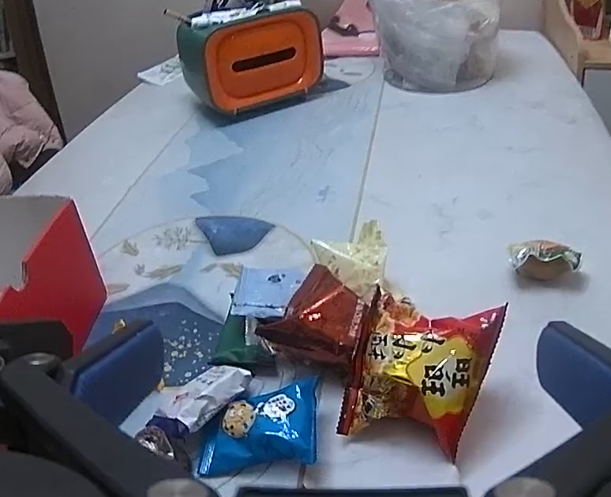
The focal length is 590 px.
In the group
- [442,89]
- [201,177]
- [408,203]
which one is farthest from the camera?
[442,89]

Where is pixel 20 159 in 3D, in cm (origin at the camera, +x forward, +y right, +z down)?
(121.5, -65.2, -18.7)

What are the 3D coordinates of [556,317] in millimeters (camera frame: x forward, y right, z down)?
(443, 201, 59)

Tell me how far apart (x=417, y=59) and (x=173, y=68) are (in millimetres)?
492

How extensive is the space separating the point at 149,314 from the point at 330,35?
0.765 metres

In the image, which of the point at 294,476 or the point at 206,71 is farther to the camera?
the point at 206,71

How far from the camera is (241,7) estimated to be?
83.5 centimetres

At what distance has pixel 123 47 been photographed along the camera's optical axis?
136.0cm

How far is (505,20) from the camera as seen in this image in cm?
112.5

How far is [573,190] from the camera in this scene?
23.19 inches

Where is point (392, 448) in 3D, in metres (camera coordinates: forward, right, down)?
(0.371, 0.055, 0.133)

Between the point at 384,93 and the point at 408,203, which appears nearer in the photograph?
the point at 408,203

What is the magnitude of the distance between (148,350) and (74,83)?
1521mm

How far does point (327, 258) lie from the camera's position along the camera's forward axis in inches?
18.54

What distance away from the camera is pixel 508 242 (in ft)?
1.742

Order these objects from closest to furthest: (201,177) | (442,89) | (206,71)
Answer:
(201,177)
(206,71)
(442,89)

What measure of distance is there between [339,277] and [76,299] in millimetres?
225

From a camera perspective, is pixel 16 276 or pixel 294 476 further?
pixel 16 276

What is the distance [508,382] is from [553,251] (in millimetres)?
128

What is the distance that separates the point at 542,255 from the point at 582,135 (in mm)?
315

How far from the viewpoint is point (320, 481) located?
1.171ft

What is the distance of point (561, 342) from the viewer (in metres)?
0.116

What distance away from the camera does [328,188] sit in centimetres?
65.7
